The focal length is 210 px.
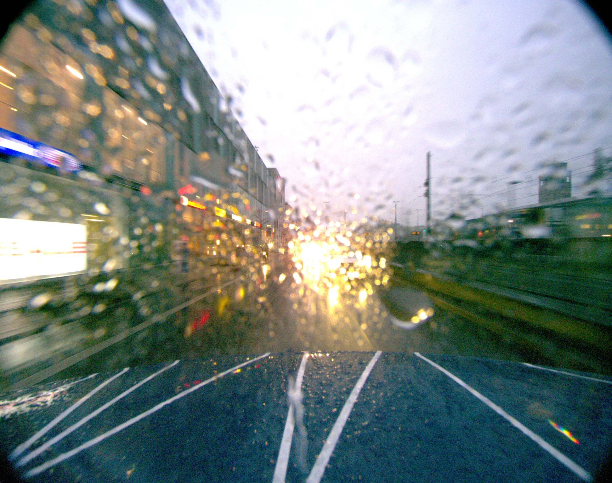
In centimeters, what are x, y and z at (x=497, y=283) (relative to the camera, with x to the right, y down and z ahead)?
(941, 195, 1065)

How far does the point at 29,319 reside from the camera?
5.01 metres

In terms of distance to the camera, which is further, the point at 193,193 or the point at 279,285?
the point at 193,193

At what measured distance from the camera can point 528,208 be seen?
142ft

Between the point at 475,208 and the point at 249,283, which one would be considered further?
the point at 475,208

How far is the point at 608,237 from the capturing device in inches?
337

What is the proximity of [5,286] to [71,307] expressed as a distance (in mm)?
4609

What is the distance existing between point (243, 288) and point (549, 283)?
1171 cm

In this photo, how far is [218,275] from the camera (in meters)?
11.7

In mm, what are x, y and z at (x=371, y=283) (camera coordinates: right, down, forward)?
(2588, 1581, 8630)

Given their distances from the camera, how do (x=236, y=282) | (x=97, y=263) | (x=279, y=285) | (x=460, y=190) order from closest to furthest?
(x=279, y=285)
(x=236, y=282)
(x=97, y=263)
(x=460, y=190)

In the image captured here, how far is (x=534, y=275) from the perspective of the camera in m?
8.86

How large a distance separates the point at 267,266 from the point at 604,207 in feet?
61.7

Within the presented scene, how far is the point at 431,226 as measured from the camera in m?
20.2

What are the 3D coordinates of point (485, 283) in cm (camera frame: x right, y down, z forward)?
(943, 208, 1134)

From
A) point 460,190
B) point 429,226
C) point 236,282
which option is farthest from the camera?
point 429,226

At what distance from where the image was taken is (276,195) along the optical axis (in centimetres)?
5574

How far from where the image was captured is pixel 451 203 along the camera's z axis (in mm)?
15773

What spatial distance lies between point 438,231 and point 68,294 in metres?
23.7

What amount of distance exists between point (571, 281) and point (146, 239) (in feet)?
63.9

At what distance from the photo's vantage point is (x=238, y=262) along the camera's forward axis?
15.3m

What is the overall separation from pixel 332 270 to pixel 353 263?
103 centimetres
